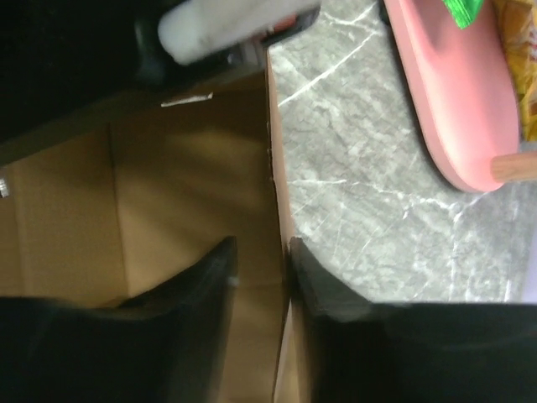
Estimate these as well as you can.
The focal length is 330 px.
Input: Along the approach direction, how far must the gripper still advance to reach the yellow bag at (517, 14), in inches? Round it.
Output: 12 in
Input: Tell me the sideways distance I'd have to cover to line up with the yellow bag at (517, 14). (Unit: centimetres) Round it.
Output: 27 cm right
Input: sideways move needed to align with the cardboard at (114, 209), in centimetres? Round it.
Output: 9 cm left
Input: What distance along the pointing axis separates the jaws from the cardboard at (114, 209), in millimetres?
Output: 33 mm
